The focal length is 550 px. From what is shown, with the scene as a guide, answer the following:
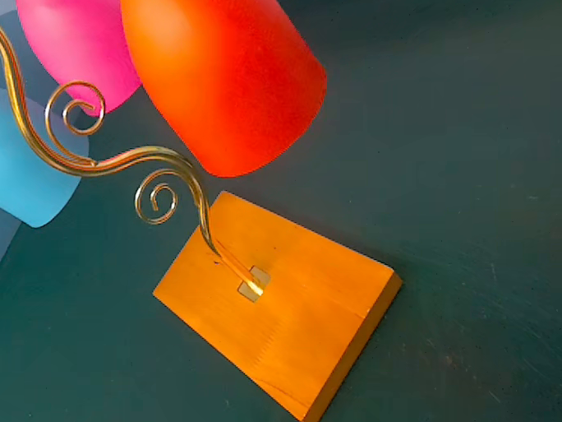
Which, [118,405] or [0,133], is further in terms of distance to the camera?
[118,405]

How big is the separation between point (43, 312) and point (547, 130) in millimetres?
557

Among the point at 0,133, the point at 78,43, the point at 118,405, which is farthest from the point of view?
the point at 118,405

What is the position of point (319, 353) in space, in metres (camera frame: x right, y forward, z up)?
(0.025, 0.400, -0.095)

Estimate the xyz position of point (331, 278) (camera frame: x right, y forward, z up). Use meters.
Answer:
(0.036, 0.430, -0.048)

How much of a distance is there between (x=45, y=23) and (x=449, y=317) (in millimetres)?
343

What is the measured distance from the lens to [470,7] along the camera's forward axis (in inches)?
20.92

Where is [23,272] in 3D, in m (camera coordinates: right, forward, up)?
(-0.358, 0.726, -0.079)

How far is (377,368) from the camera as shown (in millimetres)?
394

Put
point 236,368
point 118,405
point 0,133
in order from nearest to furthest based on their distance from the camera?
1. point 0,133
2. point 236,368
3. point 118,405

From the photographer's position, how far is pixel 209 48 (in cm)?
25.4

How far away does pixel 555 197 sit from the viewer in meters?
0.40

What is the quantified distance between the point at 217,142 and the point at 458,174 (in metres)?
0.23

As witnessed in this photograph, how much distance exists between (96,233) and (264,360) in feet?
1.14

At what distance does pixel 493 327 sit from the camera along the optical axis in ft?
1.21

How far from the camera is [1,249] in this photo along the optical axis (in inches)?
32.87

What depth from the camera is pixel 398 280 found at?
409 mm

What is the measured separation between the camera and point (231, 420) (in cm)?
43.1

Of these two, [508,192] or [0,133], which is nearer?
[0,133]

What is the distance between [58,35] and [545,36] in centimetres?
37.8

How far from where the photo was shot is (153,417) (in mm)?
474

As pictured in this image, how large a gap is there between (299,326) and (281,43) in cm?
21.7

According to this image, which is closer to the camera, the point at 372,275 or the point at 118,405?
the point at 372,275
